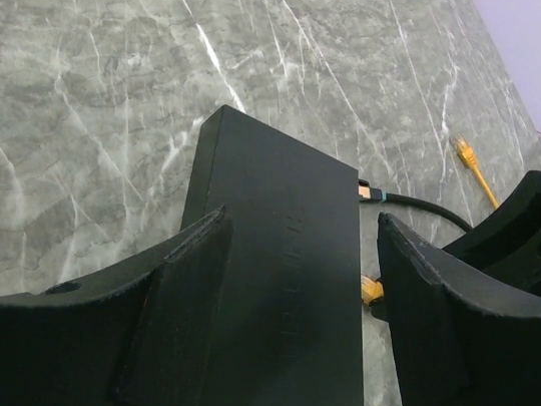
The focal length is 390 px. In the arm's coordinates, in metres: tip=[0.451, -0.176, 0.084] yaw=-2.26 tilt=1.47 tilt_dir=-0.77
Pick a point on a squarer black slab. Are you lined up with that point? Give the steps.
Squarer black slab: at (286, 341)
Where the gripper would land if lowered vertically: (246, 249)
Gap right in the image ≈ 0.026 m
Gap up in the image ≈ -0.035 m
Image right, in the arm's axes = (cos(yaw), sin(yaw)) = (cos(-2.26), sin(-2.26)) = (-0.636, -0.772)
Image up, in the arm's axes = (-sin(yaw), cos(yaw)) = (0.772, -0.636)
Move = gap right × image right + gap up × image up = 0.026 × (-0.636, -0.772) + (-0.035) × (0.772, -0.636) = (-0.044, 0.002) m
Goal = tip + move = (0.451, -0.176) + (-0.044, 0.002) = (0.407, -0.174) m
Length of the move = √((-0.044)² + 0.002²) = 0.044 m
Lined up (within 0.02 m)? 0.044 ≥ 0.02, so no
